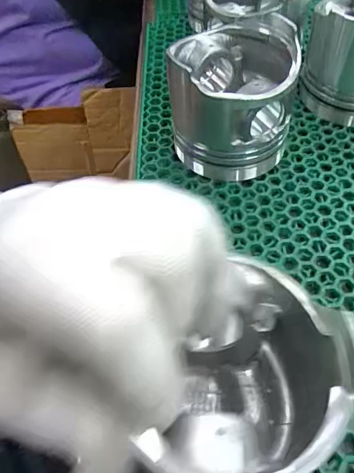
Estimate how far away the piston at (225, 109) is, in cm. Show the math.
Endpoints: (237, 21), (237, 181)
True span ~ 12.0 cm
Span in the image = 181 - 21 = 160 px
Focal length ~ 410 px
Distance from the camera = focal length * true span / span in the image = 410 * 12.0 / 160 = 30.8 cm
